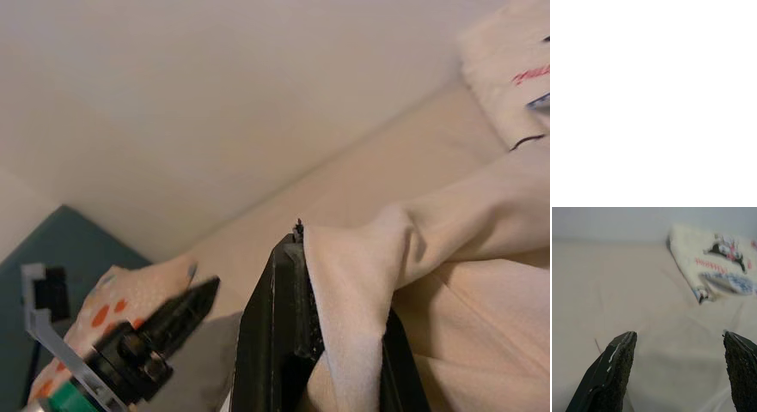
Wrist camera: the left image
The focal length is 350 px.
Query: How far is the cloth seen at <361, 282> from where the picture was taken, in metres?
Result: 0.072 m
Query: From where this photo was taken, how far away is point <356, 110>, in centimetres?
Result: 87.3 cm
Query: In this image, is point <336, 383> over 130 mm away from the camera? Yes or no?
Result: no
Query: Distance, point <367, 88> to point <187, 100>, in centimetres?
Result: 44.9 cm
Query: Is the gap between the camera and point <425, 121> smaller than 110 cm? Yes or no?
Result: yes
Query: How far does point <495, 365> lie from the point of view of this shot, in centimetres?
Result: 8.1 cm
